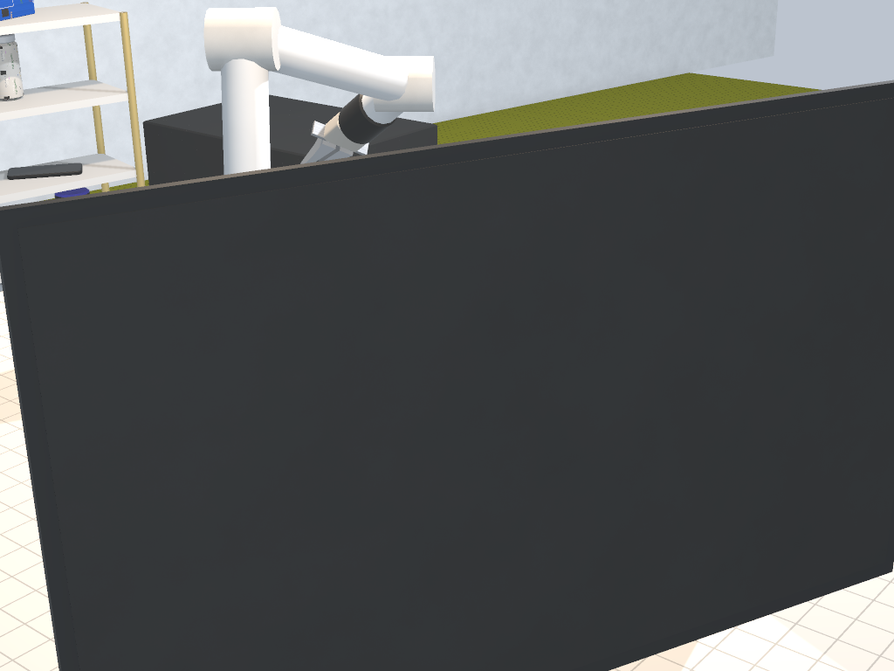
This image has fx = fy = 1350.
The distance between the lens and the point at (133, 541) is 0.678 m.
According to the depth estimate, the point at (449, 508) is 0.765 m from the camera.
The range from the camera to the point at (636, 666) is 1.058 m.
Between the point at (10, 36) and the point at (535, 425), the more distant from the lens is the point at (10, 36).
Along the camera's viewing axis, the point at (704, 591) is 0.888 m out.
